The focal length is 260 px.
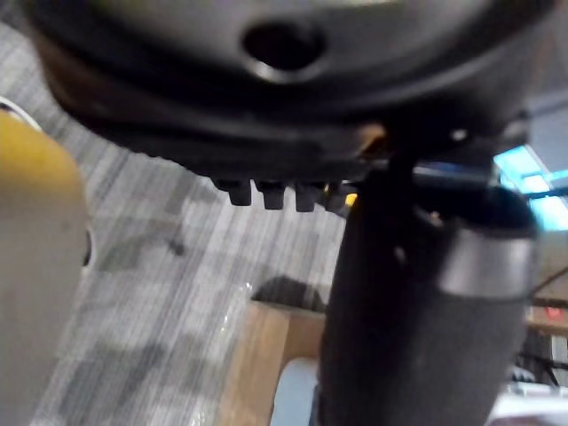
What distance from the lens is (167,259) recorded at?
650 mm

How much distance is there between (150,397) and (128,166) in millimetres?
536

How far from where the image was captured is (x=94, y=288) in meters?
0.569

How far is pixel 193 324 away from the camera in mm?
676

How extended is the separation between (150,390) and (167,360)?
0.220ft

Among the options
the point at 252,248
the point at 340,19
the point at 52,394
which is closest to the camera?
the point at 340,19

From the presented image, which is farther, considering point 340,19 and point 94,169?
point 94,169

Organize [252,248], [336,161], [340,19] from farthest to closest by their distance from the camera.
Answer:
[252,248], [336,161], [340,19]

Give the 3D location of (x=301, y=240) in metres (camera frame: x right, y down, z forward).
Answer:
(0.016, 0.037, 0.870)

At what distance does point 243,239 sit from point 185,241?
0.156m

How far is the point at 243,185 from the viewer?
101 millimetres

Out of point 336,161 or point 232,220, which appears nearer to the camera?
point 336,161

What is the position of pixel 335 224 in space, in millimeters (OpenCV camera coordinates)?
(142, -14, 955)

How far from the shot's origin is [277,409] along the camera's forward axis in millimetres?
465

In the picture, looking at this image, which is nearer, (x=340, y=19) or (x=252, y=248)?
(x=340, y=19)

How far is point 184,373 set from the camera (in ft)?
2.155

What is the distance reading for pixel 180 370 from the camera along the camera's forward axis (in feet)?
2.143

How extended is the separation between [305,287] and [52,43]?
0.863m

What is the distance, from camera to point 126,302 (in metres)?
0.600

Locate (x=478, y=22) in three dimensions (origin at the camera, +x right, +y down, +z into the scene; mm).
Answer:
(27, -31, 39)

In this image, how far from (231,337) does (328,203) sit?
709mm

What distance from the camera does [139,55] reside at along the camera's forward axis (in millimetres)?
44
